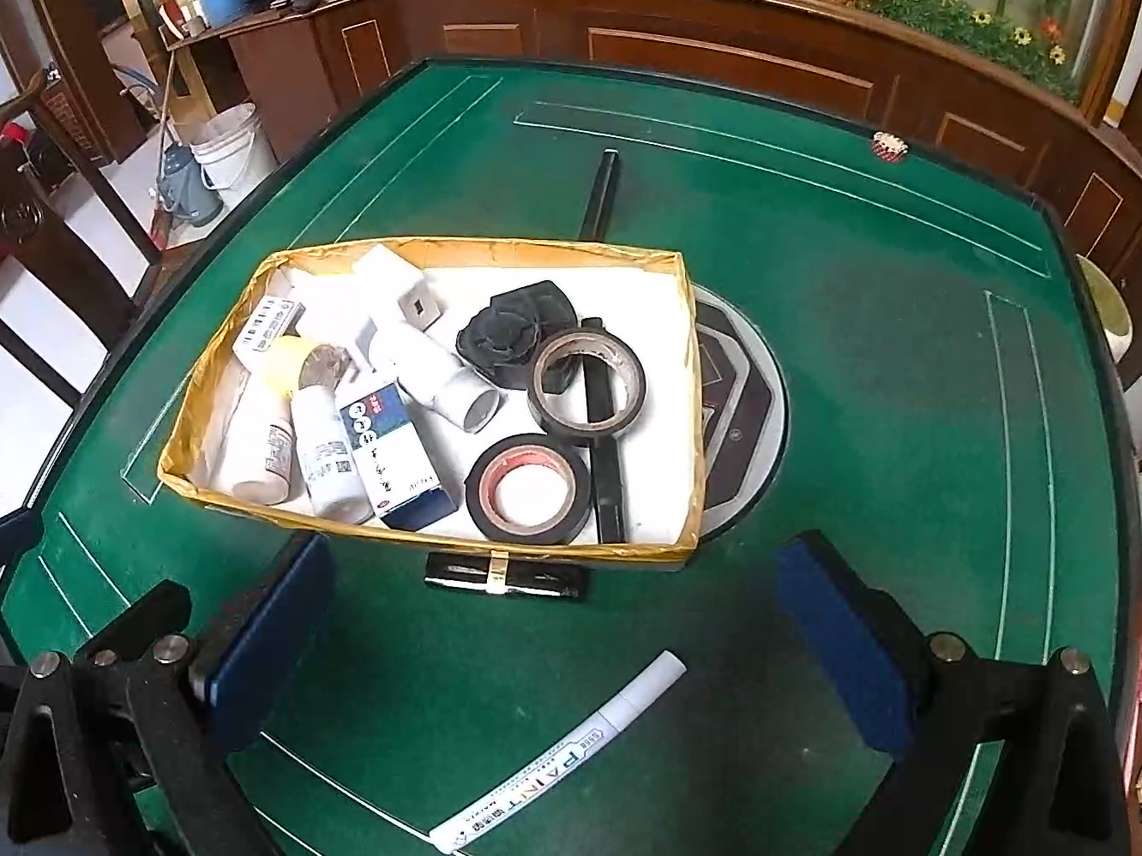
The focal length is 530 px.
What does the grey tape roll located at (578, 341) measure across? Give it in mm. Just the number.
61
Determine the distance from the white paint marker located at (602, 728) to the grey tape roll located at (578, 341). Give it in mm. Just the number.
195
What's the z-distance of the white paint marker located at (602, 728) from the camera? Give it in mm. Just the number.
199
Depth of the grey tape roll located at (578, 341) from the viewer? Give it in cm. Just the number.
28.0
